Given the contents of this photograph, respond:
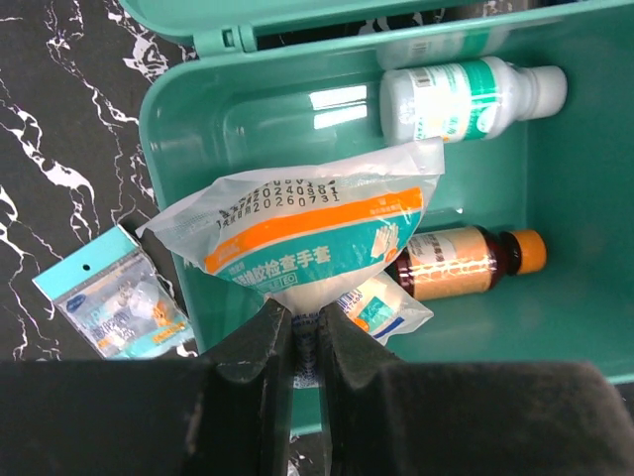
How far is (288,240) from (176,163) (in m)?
0.07

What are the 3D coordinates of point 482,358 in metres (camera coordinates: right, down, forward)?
(0.095, 0.065, 0.212)

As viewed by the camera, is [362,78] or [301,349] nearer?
[301,349]

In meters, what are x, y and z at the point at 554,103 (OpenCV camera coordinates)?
(0.137, -0.077, 0.216)

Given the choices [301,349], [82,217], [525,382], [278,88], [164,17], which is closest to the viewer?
[525,382]

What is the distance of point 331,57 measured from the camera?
5.95 inches

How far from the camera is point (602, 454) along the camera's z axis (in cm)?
2.9

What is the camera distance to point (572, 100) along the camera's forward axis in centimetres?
21.5

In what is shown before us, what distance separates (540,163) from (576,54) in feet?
0.22

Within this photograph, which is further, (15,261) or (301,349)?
(15,261)

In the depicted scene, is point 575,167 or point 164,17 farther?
point 575,167

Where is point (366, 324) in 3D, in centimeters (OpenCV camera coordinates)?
(2.1, 3.2, 14.8)

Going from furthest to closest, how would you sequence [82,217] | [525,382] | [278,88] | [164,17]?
1. [82,217]
2. [278,88]
3. [164,17]
4. [525,382]

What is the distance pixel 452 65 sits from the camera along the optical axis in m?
0.21

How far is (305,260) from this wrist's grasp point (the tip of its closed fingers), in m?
0.03

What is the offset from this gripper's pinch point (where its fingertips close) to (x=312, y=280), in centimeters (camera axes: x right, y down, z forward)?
(0.3, -0.6, -2.5)

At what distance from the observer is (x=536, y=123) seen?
247 mm

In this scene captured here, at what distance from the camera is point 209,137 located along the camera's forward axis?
234mm

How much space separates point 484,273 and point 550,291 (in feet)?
0.15

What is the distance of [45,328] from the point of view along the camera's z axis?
289mm

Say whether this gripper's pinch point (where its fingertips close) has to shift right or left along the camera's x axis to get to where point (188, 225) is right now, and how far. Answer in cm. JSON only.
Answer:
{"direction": "left", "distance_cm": 4.0}

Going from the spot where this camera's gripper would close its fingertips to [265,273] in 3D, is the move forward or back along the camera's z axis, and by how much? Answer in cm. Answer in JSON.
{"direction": "back", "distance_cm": 2.4}

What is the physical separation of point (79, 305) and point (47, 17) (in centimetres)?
18.5

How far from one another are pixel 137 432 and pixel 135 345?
0.28 m

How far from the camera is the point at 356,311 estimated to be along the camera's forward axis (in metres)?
0.14

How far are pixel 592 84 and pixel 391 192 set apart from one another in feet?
0.50

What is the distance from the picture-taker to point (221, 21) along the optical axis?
0.15m
